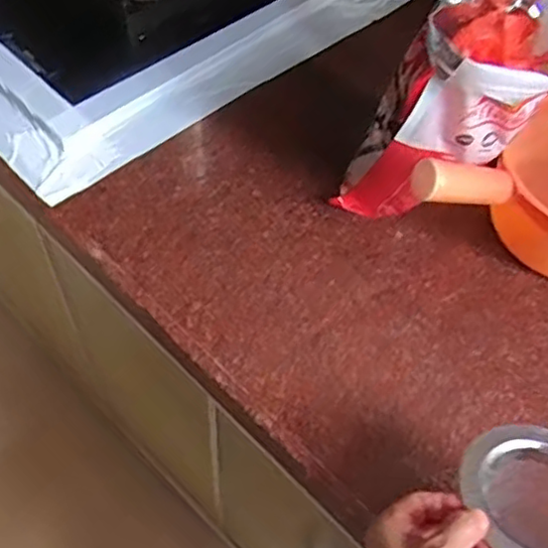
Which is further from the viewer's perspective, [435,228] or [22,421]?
[22,421]

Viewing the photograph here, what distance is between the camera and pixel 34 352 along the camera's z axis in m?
1.328

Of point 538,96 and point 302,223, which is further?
point 302,223

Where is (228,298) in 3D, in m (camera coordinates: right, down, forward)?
(-0.041, 0.022, 0.636)

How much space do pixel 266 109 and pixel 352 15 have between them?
0.200m

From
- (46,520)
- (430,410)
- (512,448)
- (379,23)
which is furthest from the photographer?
(46,520)

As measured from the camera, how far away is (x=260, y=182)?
71.2 cm

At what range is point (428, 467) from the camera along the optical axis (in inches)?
22.18

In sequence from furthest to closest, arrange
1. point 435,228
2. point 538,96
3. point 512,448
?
1. point 435,228
2. point 538,96
3. point 512,448

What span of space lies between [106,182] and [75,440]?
0.702m

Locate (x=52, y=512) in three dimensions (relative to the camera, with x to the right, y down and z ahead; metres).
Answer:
(-0.378, 0.408, 1.218)

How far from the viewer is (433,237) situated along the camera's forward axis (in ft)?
2.242

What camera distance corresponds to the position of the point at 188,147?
2.424ft

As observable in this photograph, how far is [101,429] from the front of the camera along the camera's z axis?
1.268 meters

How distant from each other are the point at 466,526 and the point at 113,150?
505mm

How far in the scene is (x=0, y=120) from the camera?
73.0cm

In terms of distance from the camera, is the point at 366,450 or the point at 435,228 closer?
the point at 366,450

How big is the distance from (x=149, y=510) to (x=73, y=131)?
2.495 feet

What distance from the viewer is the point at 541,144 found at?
2.244ft

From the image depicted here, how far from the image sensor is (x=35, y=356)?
1.324 m

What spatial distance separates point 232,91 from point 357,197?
0.625 ft

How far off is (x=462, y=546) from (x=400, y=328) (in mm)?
264

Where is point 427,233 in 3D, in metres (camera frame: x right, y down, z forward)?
(0.152, -0.040, 0.685)
